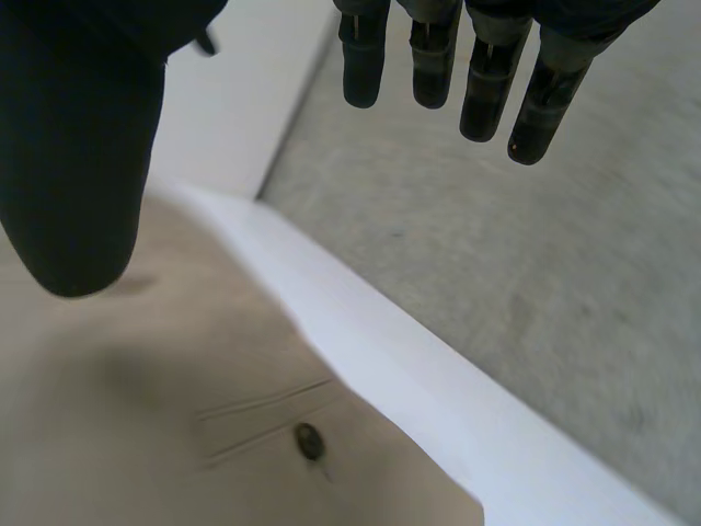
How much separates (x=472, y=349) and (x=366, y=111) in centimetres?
46.8

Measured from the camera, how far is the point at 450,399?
51.9 centimetres

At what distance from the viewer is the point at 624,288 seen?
0.536 meters

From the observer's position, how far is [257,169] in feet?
3.023

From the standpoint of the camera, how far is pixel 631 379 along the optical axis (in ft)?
1.719

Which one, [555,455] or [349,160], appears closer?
[555,455]

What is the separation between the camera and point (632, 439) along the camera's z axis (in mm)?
518

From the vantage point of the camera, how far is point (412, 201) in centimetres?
73.3

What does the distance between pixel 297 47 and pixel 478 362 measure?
2.189 feet

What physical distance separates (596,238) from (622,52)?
245 millimetres

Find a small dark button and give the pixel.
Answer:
(309, 439)

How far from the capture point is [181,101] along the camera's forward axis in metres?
0.729

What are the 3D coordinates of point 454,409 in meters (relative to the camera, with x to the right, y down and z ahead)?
(0.125, 0.175, 0.502)

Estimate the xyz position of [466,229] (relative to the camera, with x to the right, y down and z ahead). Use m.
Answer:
(0.185, -0.046, 0.671)

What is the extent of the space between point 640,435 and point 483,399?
0.184 meters

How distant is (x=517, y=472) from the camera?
1.449 feet

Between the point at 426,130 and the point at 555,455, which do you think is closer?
the point at 555,455
